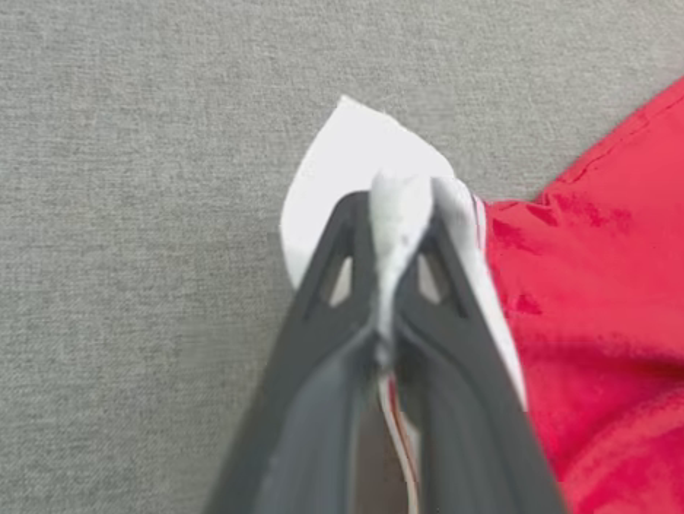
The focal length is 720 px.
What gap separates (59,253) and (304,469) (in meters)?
0.16

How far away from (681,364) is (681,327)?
0.59 inches

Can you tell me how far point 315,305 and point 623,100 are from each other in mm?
285

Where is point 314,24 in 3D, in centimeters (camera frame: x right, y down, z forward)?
(-1.1, -9.2, 27.3)

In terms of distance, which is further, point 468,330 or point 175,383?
point 175,383

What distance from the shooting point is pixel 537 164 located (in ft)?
0.93

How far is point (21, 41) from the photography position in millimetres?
226

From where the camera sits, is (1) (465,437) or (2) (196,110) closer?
(1) (465,437)

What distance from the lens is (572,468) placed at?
227 mm

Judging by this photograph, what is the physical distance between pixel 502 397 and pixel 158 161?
0.18 metres

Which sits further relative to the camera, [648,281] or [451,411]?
[648,281]

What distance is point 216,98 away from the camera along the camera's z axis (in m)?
0.24

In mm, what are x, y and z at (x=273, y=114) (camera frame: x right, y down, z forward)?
(-24, -50, 248)

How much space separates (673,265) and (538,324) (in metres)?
0.09

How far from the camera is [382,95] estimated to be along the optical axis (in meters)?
0.27

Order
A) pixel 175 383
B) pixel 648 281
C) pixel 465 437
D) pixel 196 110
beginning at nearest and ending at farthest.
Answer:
pixel 465 437 → pixel 175 383 → pixel 196 110 → pixel 648 281

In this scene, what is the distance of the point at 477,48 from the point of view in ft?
0.99

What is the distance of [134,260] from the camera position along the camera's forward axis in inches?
8.33

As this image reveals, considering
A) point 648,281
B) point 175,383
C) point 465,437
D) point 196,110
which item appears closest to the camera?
point 465,437

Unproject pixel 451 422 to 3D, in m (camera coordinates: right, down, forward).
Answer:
(0.011, 0.016, 0.071)

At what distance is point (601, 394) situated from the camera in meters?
0.24

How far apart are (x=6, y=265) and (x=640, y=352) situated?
0.20 meters

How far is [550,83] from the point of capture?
30.8 cm
